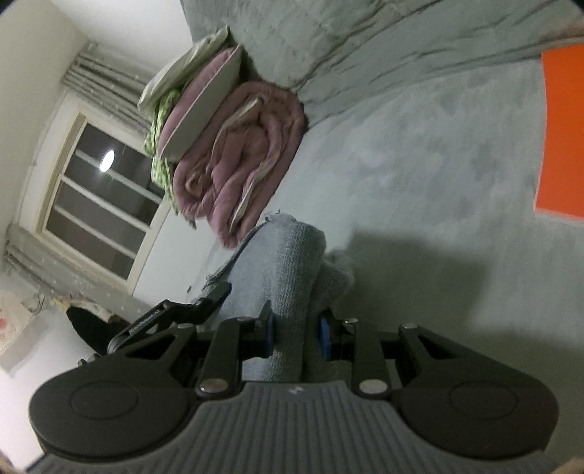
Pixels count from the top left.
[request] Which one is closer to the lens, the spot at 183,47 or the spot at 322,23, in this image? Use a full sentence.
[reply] Out of the spot at 183,47 and the spot at 322,23, closest to the camera is the spot at 322,23.
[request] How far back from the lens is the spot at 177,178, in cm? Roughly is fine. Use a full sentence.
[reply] The camera sees the spot at 177,178 at a depth of 73 centimetres.
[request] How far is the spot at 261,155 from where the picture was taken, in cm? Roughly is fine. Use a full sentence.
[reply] In this image, the depth of the spot at 261,155 is roughly 72 centimetres.
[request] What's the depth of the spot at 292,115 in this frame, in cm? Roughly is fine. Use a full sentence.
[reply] The z-distance from the camera to the spot at 292,115 is 70 centimetres.
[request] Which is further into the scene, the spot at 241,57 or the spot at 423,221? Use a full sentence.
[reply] Comparing how far the spot at 241,57 and the spot at 423,221 are from the camera, the farther is the spot at 241,57.
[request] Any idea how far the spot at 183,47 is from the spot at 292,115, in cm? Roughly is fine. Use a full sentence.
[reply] The distance of the spot at 183,47 from the spot at 292,115 is about 123 centimetres.
